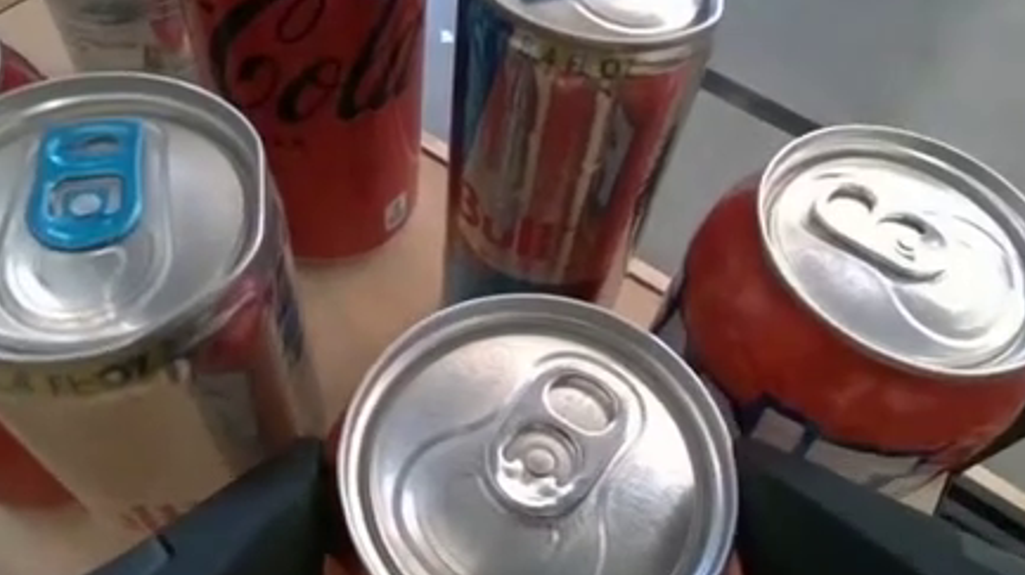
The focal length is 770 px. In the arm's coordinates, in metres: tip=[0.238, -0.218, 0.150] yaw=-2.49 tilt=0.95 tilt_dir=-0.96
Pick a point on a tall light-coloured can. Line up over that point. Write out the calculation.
Tall light-coloured can: pixel (84, 263)
Spot straight below the gripper: (546, 469)
Error right in the image ~ -0.063 m
Error up in the image ~ 0.018 m
Image right, in the arm's axes = (cos(yaw), sin(yaw)) = (cos(-2.49), sin(-2.49)) = (-0.795, -0.606)
Image up, in the arm's axes = (-sin(yaw), cos(yaw)) = (0.606, -0.795)
Move = error right * image right + error up * image up = -0.063 * (-0.795, -0.606) + 0.018 * (0.606, -0.795) = (0.061, 0.024) m
Goal = tip + move = (0.238, -0.218) + (0.061, 0.024) = (0.299, -0.194) m
Distance to move = sqrt(0.061**2 + 0.024**2) = 0.066 m
Already lined up (within 0.02 m)? 0.066 >= 0.02, so no
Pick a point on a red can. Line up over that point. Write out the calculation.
Red can: pixel (872, 301)
Spot straight below the gripper: (546, 469)
Error right in the image ~ 0.053 m
Error up in the image ~ 0.029 m
Image right, in the arm's axes = (cos(yaw), sin(yaw)) = (cos(-2.49), sin(-2.49)) = (-0.795, -0.606)
Image up, in the arm's axes = (-sin(yaw), cos(yaw)) = (0.606, -0.795)
Move = error right * image right + error up * image up = 0.053 * (-0.795, -0.606) + 0.029 * (0.606, -0.795) = (-0.025, -0.055) m
Goal = tip + move = (0.238, -0.218) + (-0.025, -0.055) = (0.213, -0.273) m
Distance to move = sqrt((-0.025)**2 + (-0.055)**2) = 0.060 m
Already lined up (within 0.02 m)? 0.060 >= 0.02, so no
